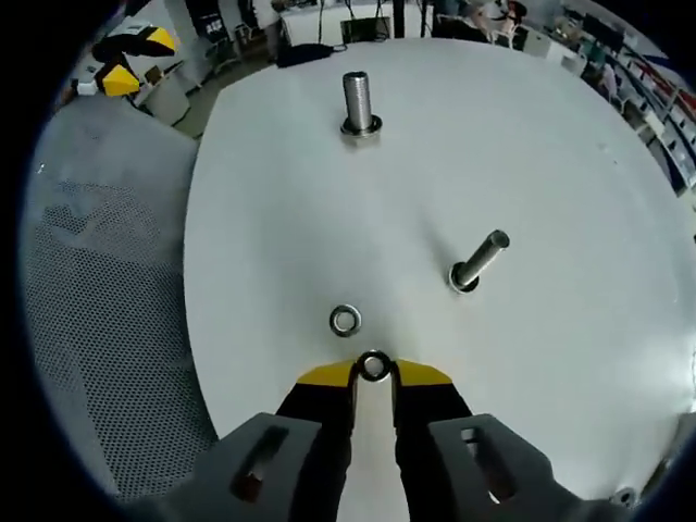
(1) Of the table at <544, 163> and the washer at <373, 365>, which one is farther from the camera?
(a) the table (b) the washer
Solution: a
(2) How far away does the point at <225, 285> sit from the point where this was shot?
(a) 14.7 cm (b) 42.0 cm (c) 24.8 cm (d) 8.7 cm
Solution: a
(3) Say the depth of the point at <537, 151>.
(a) 5.4 cm (b) 17.4 cm (c) 9.7 cm (d) 31.2 cm
Solution: b
(4) How far back from the lens is the point at <272, 209>?
(a) 16.7 cm (b) 10.0 cm (c) 3.6 cm (d) 6.0 cm
Solution: a
